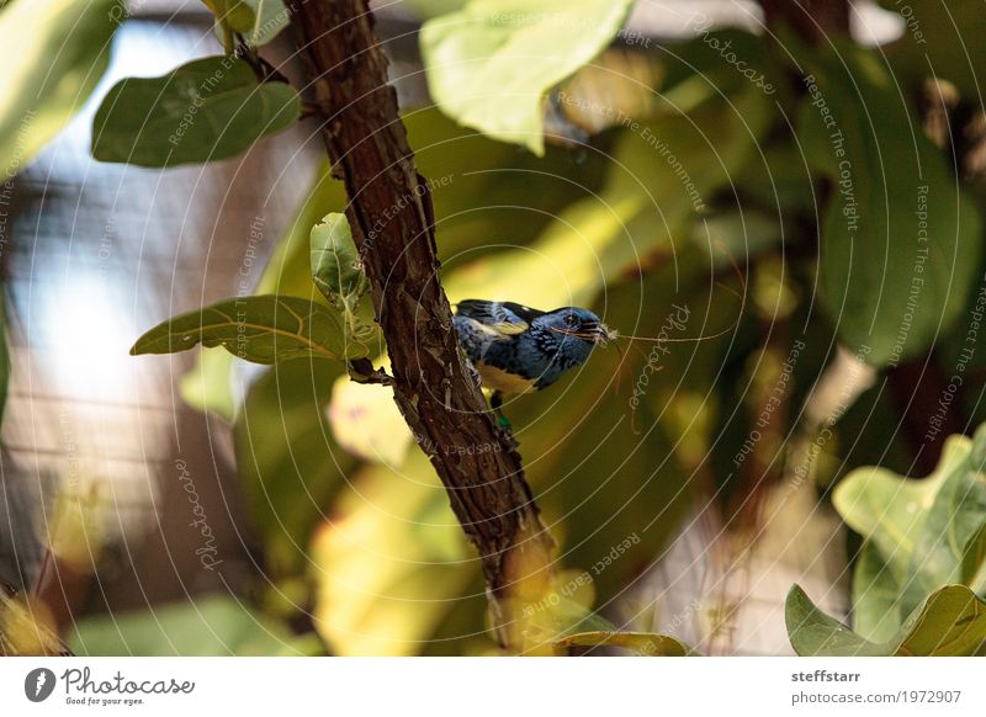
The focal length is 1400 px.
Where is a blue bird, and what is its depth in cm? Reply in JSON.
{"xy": [525, 344], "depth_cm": 77.0}
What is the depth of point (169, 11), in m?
0.811
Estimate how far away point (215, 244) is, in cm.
86.4
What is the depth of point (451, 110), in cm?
81.3
